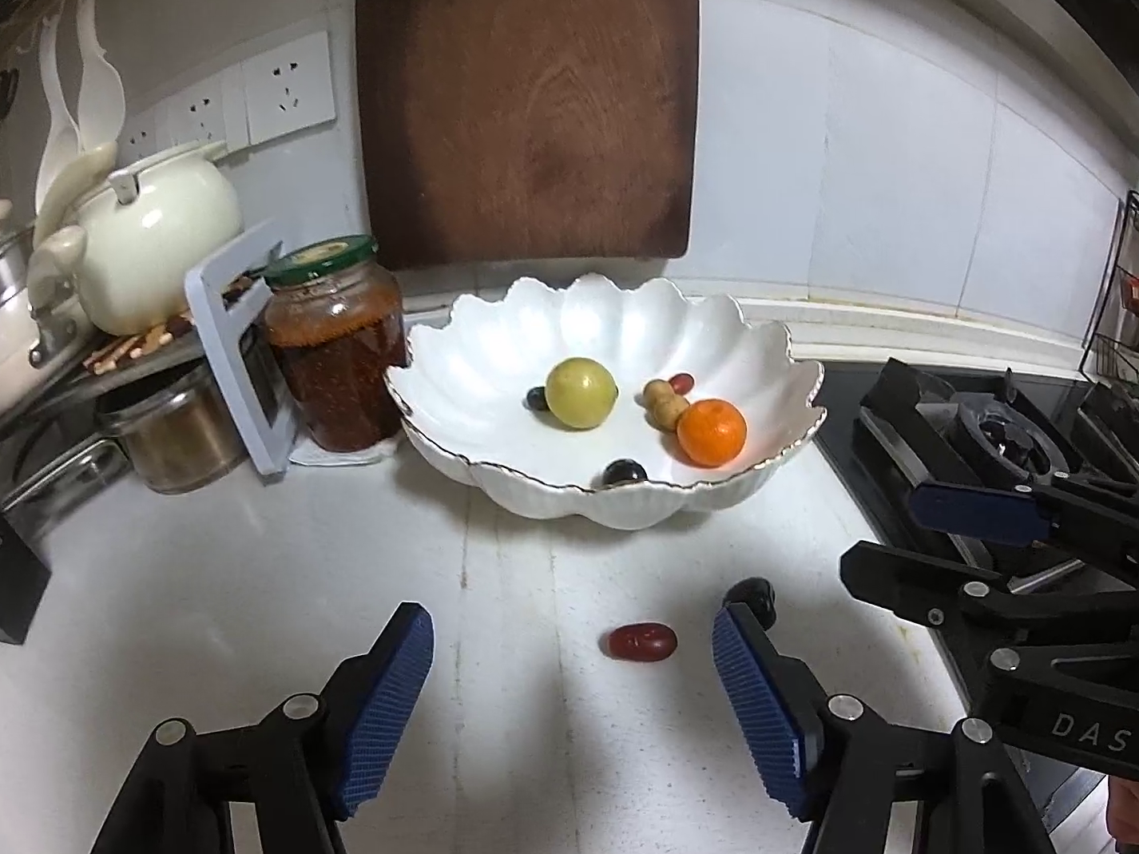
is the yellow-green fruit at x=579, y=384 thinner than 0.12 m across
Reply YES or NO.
YES

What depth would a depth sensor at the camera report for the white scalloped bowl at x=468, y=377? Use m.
0.366

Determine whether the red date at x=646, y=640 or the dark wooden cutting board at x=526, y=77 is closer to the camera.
red date

